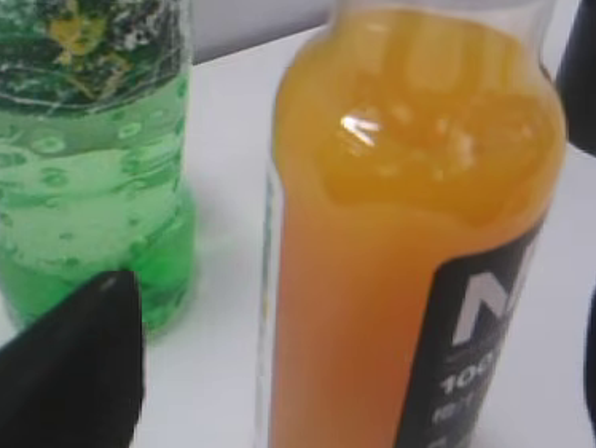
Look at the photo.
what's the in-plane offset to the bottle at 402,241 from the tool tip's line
right 5 mm; up 15 mm
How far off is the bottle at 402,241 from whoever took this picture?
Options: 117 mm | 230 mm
117 mm
